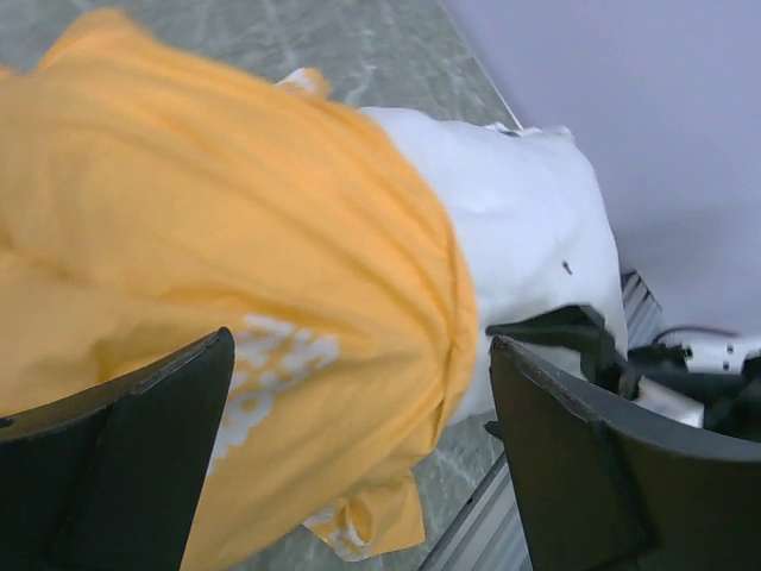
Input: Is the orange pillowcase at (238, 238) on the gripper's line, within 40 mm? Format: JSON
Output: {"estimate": false}
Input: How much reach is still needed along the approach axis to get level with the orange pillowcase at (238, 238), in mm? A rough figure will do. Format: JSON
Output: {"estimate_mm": 111}
